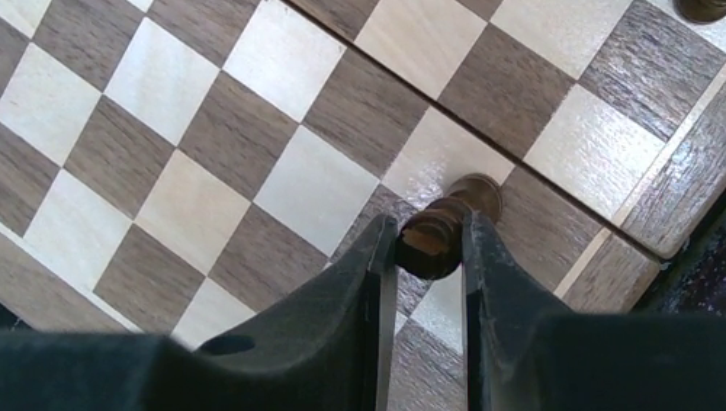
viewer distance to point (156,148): 21.4 centimeters
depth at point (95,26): 21.3 centimeters
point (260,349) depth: 7.5 centimeters
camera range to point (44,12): 21.7 centimeters
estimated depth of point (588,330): 3.6 centimeters
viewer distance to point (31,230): 23.3 centimeters
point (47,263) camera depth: 23.3 centimeters
